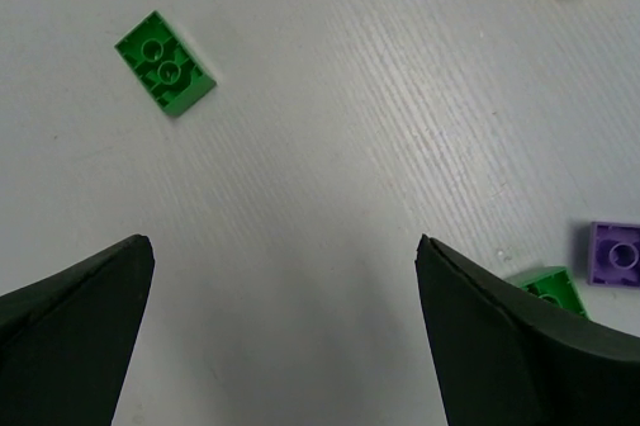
> Tap the green brick seen at column 175, row 81 on its left side, camera view. Does the green brick seen at column 175, row 81 end up closer or farther, relative to the purple brick seen at column 631, row 255?
(1) farther
(2) closer
2
> Looking at a see-through print of this image from behind, is the purple brick seen at column 631, row 255 to the right or left of the green brick seen at column 175, row 81?
(1) left
(2) right
1
> Sliding a ruler held flat across the picture from its top edge downward, which of the purple brick seen at column 631, row 255 or the green brick seen at column 175, row 81 does the ruler reach first?
(1) the green brick
(2) the purple brick
1
> If the photo were rotated 90 degrees clockwise, which would be further right: the green brick seen at column 175, row 81 or the purple brick seen at column 631, row 255?
(1) the purple brick
(2) the green brick
2
